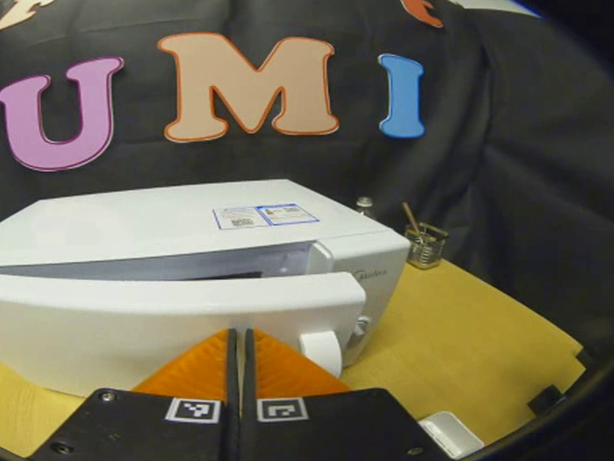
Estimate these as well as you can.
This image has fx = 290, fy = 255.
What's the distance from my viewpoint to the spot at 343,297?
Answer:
I'd estimate 16.1 cm.
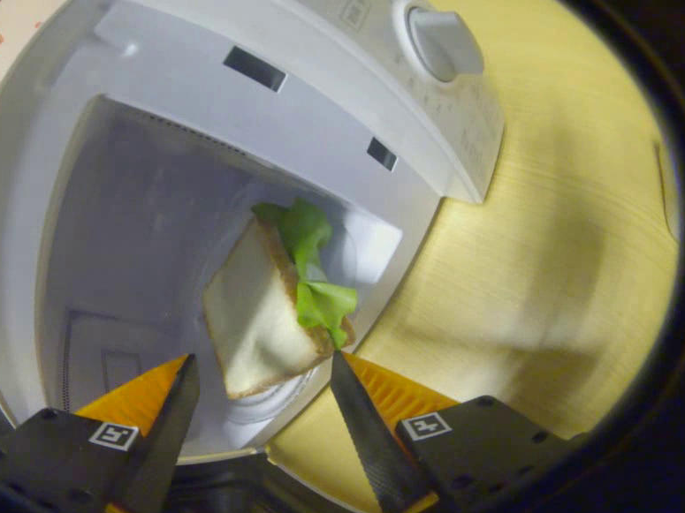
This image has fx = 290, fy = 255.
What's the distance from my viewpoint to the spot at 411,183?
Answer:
I'd estimate 18.2 cm.
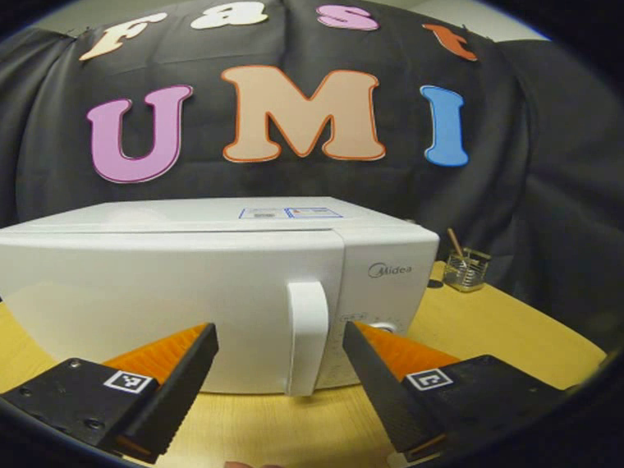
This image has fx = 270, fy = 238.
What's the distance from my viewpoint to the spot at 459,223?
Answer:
I'd estimate 66.7 cm.
